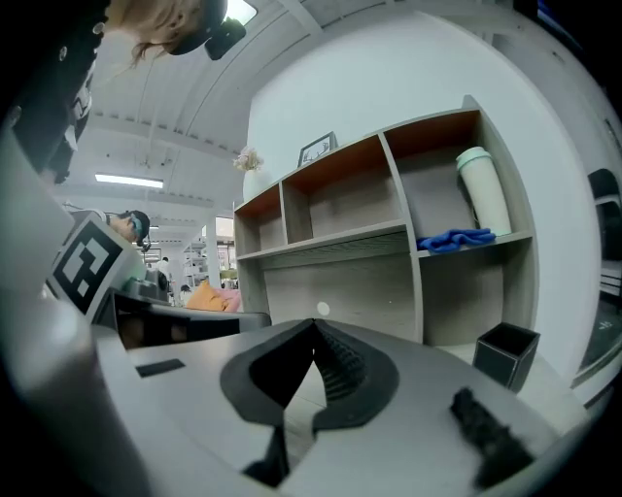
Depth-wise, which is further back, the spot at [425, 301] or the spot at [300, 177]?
the spot at [300, 177]
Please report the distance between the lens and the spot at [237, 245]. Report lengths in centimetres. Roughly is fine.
approx. 58 cm
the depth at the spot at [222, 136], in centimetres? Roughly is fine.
approx. 159 cm
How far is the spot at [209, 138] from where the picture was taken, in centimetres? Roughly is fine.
approx. 154 cm
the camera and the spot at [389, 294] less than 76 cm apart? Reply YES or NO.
YES
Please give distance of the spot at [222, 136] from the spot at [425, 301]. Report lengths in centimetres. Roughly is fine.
approx. 272 cm
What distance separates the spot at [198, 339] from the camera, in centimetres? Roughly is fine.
approx. 8 cm
